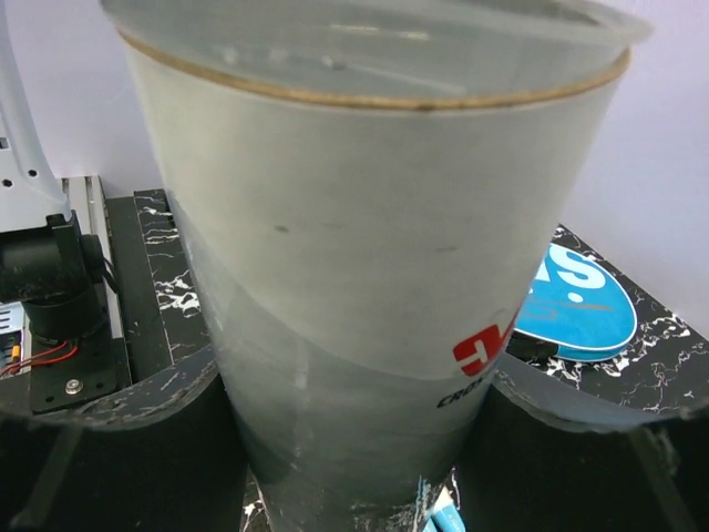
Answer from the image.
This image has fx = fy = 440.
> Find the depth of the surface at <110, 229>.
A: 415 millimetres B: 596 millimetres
B
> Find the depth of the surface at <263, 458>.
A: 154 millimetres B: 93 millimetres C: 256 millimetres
B
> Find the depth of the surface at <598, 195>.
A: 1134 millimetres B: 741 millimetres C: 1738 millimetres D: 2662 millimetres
B
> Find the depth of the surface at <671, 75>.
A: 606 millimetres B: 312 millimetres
A
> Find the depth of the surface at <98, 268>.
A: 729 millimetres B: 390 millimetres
B
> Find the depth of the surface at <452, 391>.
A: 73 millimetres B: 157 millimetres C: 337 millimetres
A
